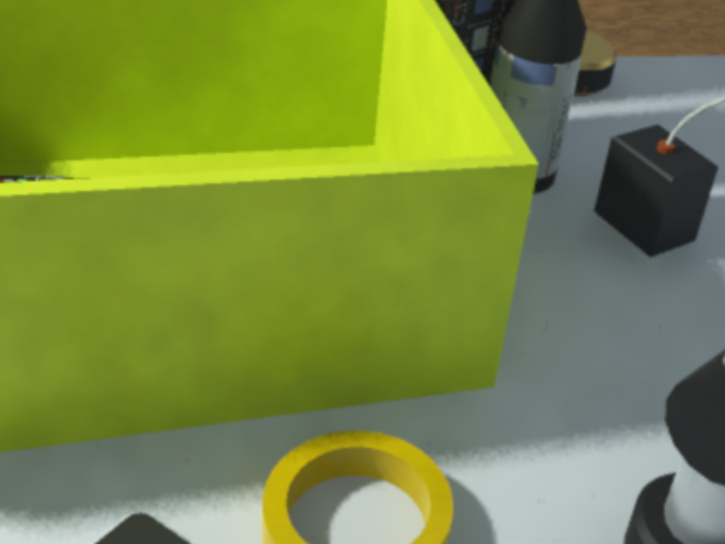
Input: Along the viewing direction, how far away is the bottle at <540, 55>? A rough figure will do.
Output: The camera is separated from the bottle at <540, 55> by 78 cm.
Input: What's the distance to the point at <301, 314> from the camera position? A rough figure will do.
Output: The depth of the point at <301, 314> is 61 cm.
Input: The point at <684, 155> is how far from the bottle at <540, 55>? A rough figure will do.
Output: The bottle at <540, 55> and the point at <684, 155> are 13 cm apart.
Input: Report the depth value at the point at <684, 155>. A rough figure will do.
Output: The camera's distance to the point at <684, 155> comes out to 79 cm.
